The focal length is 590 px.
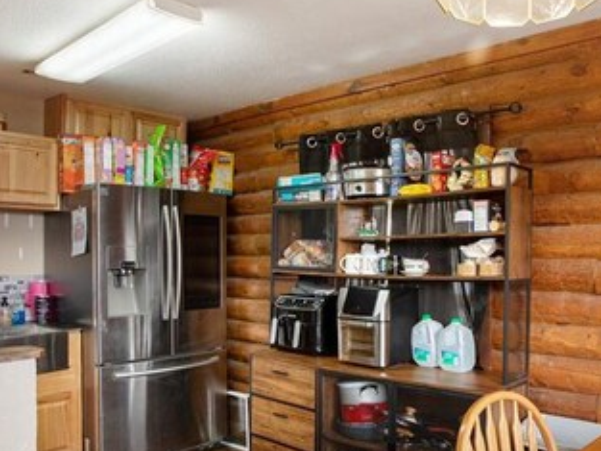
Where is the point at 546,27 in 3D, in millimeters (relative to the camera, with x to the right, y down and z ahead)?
(1158, -929, 2696)

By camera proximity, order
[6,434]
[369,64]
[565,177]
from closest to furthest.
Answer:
1. [6,434]
2. [565,177]
3. [369,64]

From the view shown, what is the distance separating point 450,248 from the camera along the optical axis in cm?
305

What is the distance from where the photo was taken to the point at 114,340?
12.6ft

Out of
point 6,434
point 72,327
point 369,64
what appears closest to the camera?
point 6,434

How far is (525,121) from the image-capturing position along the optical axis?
284 centimetres

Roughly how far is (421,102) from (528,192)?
89cm

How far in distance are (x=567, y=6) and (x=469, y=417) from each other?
114 cm

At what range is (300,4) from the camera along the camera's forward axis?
2.63m

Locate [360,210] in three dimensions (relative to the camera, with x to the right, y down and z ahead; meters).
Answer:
(0.36, -0.09, 3.46)

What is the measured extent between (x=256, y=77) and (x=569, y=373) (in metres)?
2.46

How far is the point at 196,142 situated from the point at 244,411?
2166mm

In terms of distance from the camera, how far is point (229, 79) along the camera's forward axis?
3.78 metres

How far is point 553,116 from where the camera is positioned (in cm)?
271

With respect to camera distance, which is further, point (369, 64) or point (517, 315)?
point (369, 64)

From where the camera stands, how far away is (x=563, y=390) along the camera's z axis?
2574 millimetres

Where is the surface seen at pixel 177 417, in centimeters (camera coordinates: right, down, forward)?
(-81, 129, 405)

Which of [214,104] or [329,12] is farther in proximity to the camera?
[214,104]

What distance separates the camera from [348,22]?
110 inches

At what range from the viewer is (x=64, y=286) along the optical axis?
4.18 m

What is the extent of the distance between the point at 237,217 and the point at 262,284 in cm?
59

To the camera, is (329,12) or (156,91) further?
(156,91)

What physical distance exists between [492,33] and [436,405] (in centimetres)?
182
